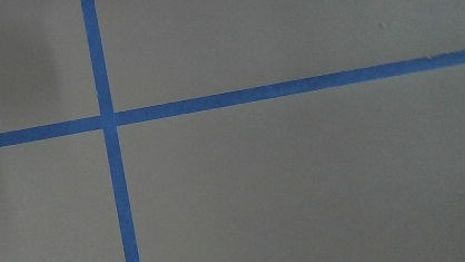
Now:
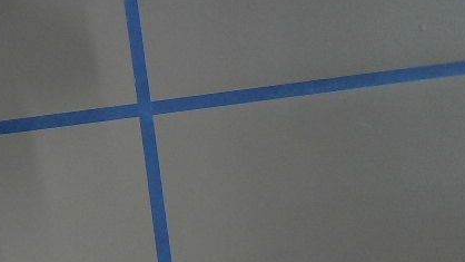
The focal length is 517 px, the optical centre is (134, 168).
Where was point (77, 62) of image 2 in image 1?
[38, 77]
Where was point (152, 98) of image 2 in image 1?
[116, 109]
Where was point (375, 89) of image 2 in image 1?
[338, 90]
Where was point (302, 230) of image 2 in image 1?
[271, 234]
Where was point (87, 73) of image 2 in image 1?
[49, 87]
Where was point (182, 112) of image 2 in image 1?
[146, 121]
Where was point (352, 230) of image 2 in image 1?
[322, 232]
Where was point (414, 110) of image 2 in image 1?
[378, 109]
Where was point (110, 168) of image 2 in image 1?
[76, 182]
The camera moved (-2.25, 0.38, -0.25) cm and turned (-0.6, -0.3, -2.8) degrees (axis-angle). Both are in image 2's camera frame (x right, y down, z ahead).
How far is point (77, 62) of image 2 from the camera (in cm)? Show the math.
Match in image 1: (38, 77)
Lens distortion: small
Without the rotation = (38, 77) rotated by (0.6, 0.3, 2.8) degrees = (45, 67)
Parallax in x = 45 - 77 = -32 px
Pixels from centre = 45 - 134 = -89 px
Depth = (focal length * move right - pixels from centre * move ahead) / parallax = (517 * (-2.25) - (-89) * (-0.25)) / (-32) = (-1163.25 - 22.25) / (-32) = -1185.5 / (-32) = 37.0 cm
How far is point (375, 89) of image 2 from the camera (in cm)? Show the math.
Match in image 1: (338, 90)
Lens distortion: small
Without the rotation = (338, 90) rotated by (0.6, 0.3, 2.8) degrees = (345, 94)
Parallax in x = 345 - 375 = -30 px
Pixels from centre = 345 - 134 = 211 px
Depth = (focal length * move right - pixels from centre * move ahead) / parallax = (517 * (-2.25) - 211 * (-0.25)) / (-30) = (-1163.25 - (-52.75)) / (-30) = -1110.5 / (-30) = 37.0 cm
